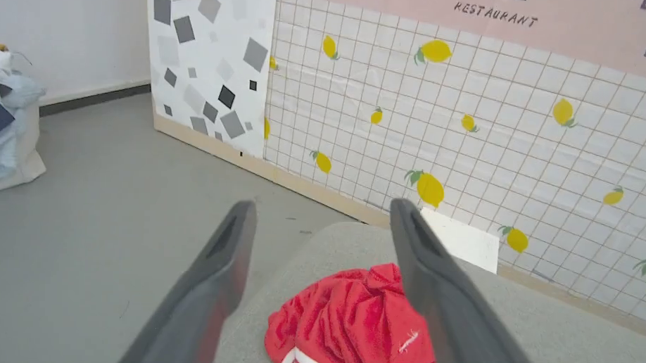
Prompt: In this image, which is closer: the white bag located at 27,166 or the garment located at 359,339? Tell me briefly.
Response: Going with the garment.

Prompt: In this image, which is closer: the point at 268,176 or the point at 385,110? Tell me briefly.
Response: Going with the point at 385,110.

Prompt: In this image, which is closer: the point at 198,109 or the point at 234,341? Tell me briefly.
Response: Going with the point at 234,341.

